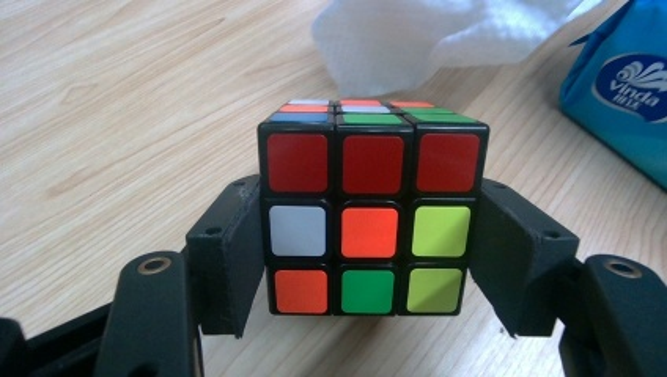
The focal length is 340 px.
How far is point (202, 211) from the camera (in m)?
0.155
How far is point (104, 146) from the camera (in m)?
0.174
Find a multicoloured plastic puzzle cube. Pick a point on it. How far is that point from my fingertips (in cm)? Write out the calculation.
Where the fingertips would meet: at (362, 211), depth ≈ 11.4 cm
Multicoloured plastic puzzle cube: at (372, 164), depth ≈ 7.9 cm
Forward = object depth - fingertip depth = 7.9 - 11.4 = -3.5 cm
Right of the fingertips ≈ -0.1 cm
Down from the fingertips ≈ -1.3 cm
Straight-line distance = sqrt(forward^2 + right^2 + down^2) = sqrt((-3.5)^2 + (-0.1)^2 + (-1.3)^2) = 3.7 cm
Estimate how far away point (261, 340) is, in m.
0.127
